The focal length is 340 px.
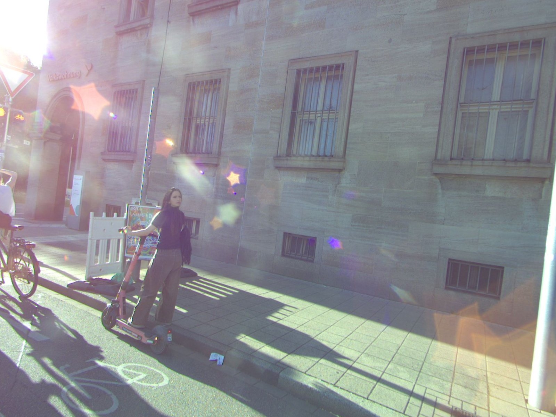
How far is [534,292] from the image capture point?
5.50 m

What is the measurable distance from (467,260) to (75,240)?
9660 mm

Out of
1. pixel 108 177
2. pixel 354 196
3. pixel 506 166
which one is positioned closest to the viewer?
pixel 506 166

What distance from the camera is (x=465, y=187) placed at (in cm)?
609

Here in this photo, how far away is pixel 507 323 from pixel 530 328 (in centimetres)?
31

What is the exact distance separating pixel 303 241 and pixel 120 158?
6753 mm

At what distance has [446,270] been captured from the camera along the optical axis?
614cm

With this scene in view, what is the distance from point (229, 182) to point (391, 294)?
4.53 meters

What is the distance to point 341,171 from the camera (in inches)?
283

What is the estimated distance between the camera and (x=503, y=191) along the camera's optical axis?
582cm

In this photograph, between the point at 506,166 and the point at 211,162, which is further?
the point at 211,162

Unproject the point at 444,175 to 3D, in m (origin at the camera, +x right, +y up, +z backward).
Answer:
(2.94, 0.56, -6.18)

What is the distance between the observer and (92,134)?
1174 centimetres

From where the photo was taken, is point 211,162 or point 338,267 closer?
point 338,267

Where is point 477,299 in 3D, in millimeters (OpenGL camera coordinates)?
(3359, -1483, -5845)

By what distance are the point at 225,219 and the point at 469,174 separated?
5.39 meters

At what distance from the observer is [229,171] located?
867cm

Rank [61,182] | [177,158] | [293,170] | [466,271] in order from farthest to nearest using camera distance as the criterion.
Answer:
[61,182], [177,158], [293,170], [466,271]

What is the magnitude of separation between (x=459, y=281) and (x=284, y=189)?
3.87 meters

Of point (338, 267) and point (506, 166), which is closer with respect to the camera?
point (506, 166)

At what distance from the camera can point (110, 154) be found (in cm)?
1097

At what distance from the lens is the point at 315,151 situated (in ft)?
25.8

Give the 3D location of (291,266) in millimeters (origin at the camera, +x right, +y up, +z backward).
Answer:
(297, -1229, -7584)
